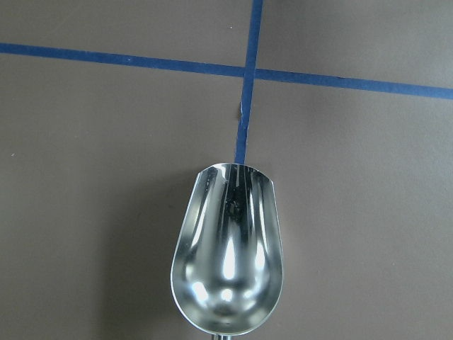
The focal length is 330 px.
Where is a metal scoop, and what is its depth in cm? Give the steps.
Location: (227, 268)
Edges: (175, 251), (281, 251)
Size in pixels = 281 - 175 = 106 px
Actual size ≈ 9.6 cm
Depth = focal length × actual size / size in pixels = 330 × 9.6 / 106 = 29.9 cm
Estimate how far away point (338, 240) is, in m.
0.32
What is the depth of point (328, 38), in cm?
31.5
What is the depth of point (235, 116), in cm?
31.8
